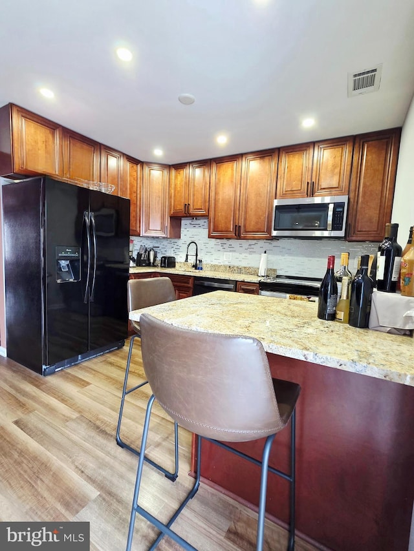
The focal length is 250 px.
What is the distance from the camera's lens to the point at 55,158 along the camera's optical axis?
259 cm

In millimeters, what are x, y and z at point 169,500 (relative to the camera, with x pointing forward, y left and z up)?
(1232, 184, -1095)

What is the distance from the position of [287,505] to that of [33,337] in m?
2.37

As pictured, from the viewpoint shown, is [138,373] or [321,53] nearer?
[321,53]

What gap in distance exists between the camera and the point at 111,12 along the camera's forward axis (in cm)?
134

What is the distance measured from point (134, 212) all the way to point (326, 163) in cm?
249

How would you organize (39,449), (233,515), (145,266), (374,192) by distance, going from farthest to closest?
(145,266) > (374,192) > (39,449) > (233,515)

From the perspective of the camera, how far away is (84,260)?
2.47 m

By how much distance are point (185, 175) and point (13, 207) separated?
2.14 m

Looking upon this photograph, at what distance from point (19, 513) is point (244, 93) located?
2871 millimetres

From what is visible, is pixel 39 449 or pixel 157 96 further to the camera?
pixel 157 96

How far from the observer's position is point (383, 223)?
253 cm

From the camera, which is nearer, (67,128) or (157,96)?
(157,96)

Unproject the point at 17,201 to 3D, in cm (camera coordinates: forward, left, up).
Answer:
(237, 177, 69)

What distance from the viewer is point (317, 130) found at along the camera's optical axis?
253 centimetres

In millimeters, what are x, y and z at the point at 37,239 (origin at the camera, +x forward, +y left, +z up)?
(2232, 1492, 318)

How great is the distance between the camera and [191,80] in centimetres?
185

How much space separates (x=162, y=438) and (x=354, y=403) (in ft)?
4.07

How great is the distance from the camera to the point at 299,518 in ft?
3.51

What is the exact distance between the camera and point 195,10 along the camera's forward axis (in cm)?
132

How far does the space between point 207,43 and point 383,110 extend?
161 cm

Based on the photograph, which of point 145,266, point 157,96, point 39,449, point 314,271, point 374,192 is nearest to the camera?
point 39,449

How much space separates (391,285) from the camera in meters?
0.97
